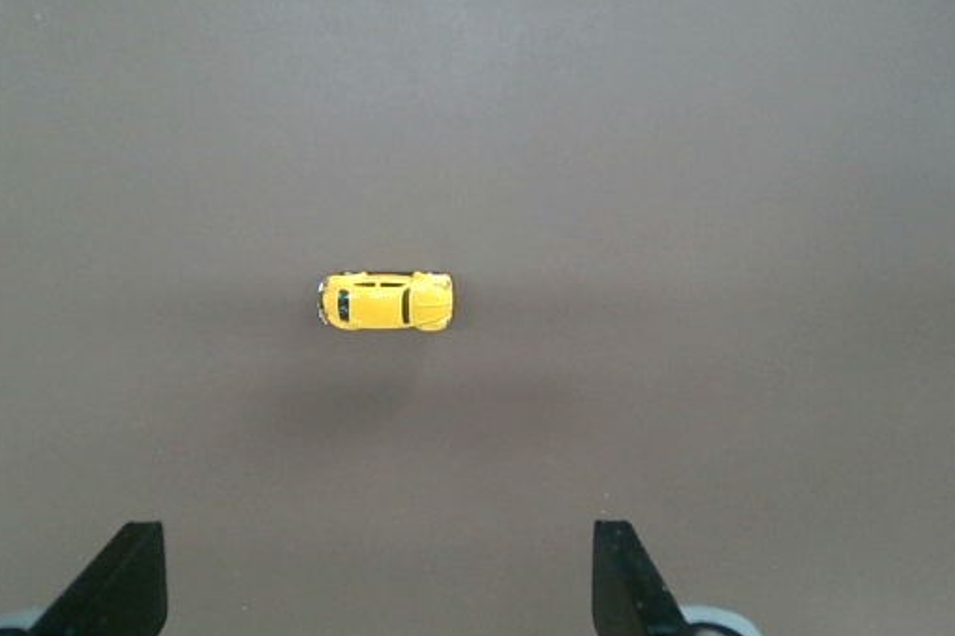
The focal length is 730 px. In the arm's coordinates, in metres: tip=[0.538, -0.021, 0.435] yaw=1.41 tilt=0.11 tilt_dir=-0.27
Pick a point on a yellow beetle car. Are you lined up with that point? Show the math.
Yellow beetle car: at (387, 302)
Spot straight below the gripper: (421, 228)
Error right in the image ≈ -0.028 m
Error up in the image ≈ -0.053 m
Image right, in the arm's axes = (cos(yaw), sin(yaw)) = (cos(1.41), sin(1.41)) = (0.160, 0.987)
Image up, in the arm's axes = (-sin(yaw), cos(yaw)) = (-0.987, 0.160)
Move = error right * image right + error up * image up = -0.028 * (0.160, 0.987) + (-0.053) * (-0.987, 0.160) = (0.048, -0.036) m
Goal = tip + move = (0.538, -0.021) + (0.048, -0.036) = (0.586, -0.057) m
Distance to move = sqrt(0.048^2 + (-0.036)^2) = 0.060 m
Lined up (within 0.02 m)? 0.060 >= 0.02, so no
